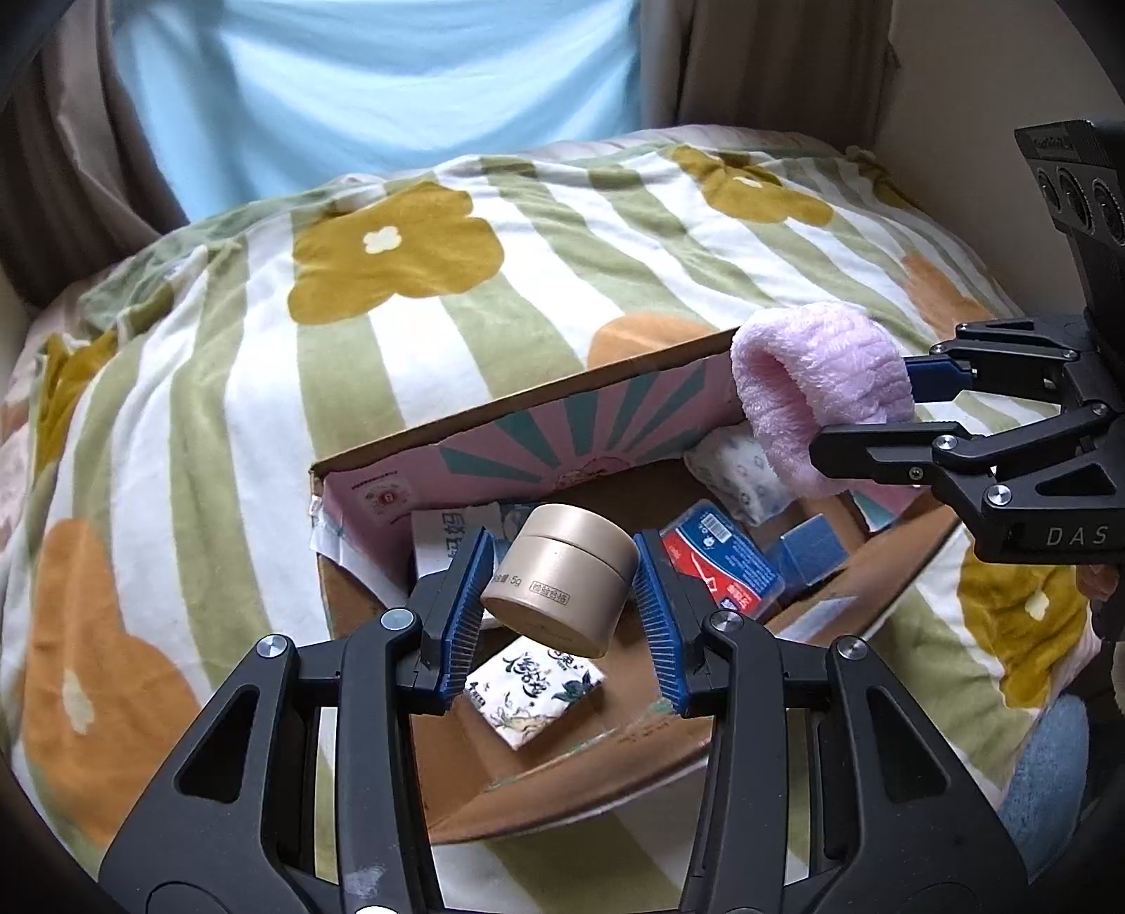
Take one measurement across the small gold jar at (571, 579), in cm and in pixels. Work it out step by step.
Real size ≈ 3.1 cm
Opposite edges: (506, 552), (624, 602)
Size in the image = √((624 − 506)² + (602 − 552)²) = 128 px
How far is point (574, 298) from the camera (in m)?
0.383
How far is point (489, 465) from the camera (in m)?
0.225
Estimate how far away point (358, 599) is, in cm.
16.6
